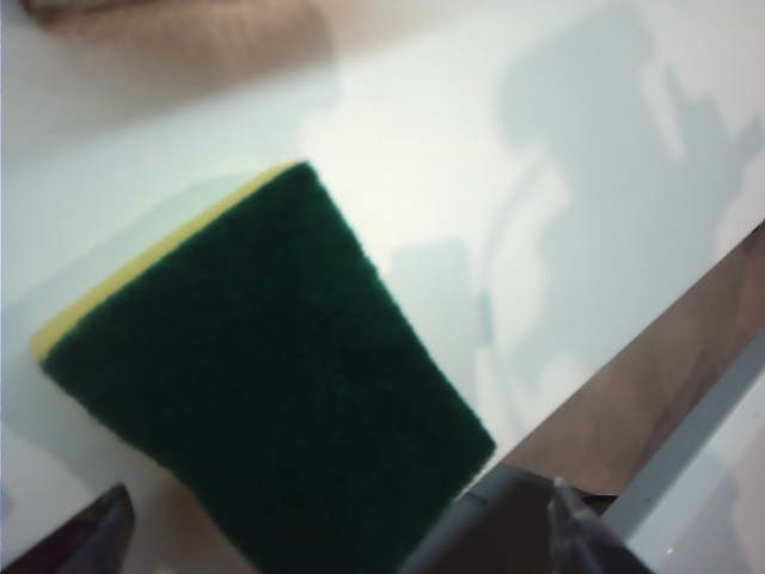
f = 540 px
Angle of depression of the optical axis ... 58 degrees
